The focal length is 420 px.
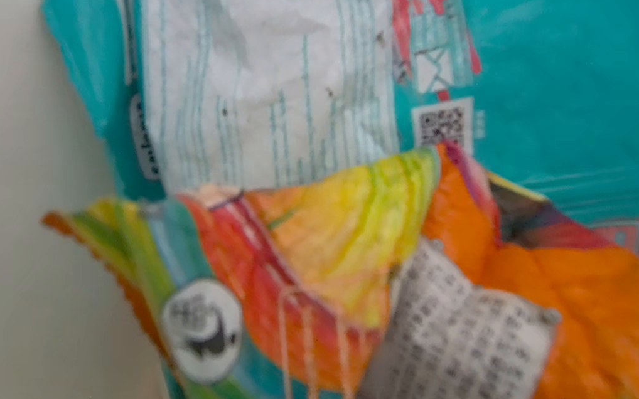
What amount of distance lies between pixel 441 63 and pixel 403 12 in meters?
0.012

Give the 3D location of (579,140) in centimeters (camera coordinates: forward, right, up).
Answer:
(9.3, 5.3, 1.2)

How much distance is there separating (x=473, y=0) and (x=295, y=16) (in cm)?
3.5

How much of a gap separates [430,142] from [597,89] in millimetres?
34

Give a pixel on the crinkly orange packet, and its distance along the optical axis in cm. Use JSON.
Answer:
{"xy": [584, 305], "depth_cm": 7.9}

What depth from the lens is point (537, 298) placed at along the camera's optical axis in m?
0.079

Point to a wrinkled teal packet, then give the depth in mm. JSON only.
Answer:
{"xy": [584, 44], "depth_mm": 87}

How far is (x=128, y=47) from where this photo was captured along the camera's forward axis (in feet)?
0.245

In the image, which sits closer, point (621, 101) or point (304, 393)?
point (304, 393)

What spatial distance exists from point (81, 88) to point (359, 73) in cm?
5.4

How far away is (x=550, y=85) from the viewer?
0.292 feet

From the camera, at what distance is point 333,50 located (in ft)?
0.267

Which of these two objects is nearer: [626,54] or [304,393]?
[304,393]

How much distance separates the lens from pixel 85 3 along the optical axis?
72 mm

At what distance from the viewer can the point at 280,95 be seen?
0.081 m

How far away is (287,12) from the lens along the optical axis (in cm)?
8.0

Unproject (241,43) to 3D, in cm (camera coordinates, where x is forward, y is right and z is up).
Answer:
(7.9, -1.5, 2.8)

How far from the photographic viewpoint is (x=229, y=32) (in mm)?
78
